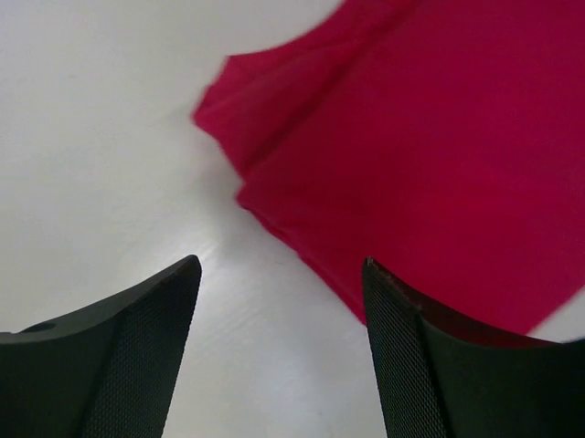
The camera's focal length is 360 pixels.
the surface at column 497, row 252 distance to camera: 24 centimeters
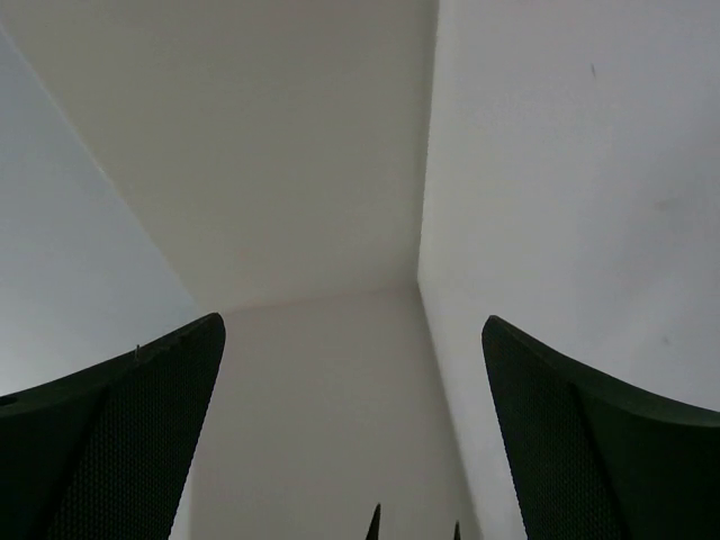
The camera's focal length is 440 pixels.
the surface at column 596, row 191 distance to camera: 28 centimeters
